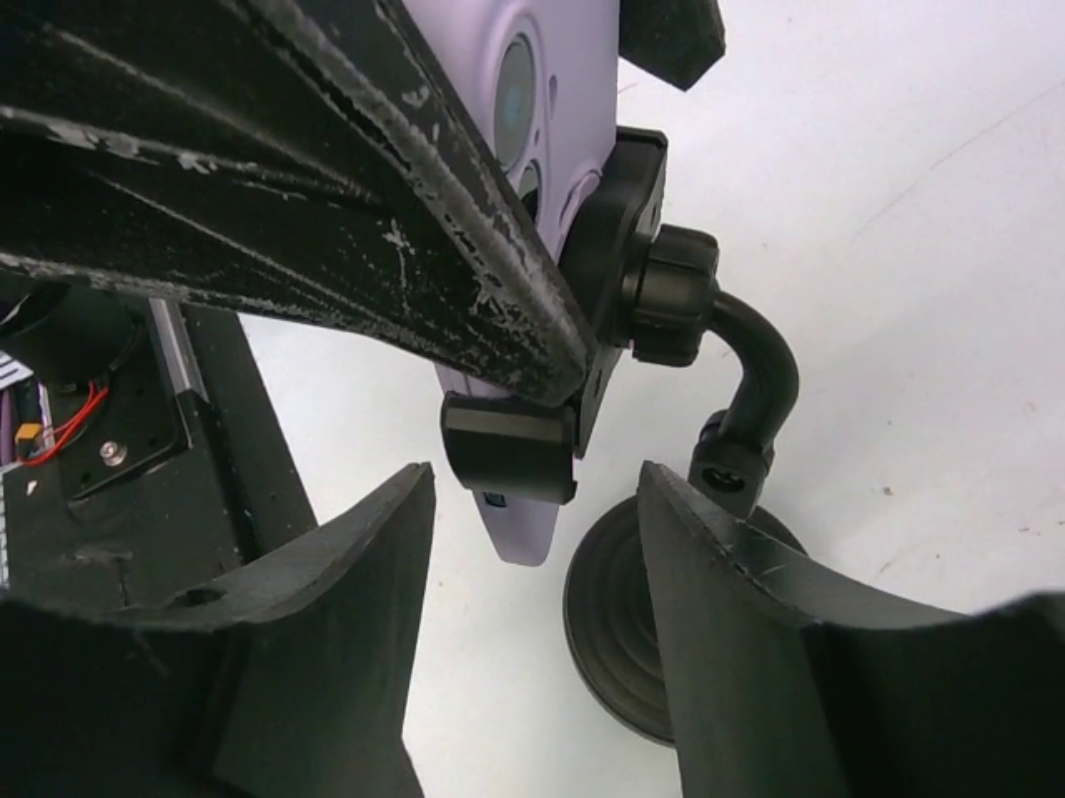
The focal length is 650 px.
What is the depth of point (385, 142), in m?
0.063
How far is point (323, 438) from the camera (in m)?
0.368
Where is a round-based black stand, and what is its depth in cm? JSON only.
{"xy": [608, 614], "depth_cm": 29.0}
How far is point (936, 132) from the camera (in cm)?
41.3
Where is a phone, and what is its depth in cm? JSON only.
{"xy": [530, 65], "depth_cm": 8.8}
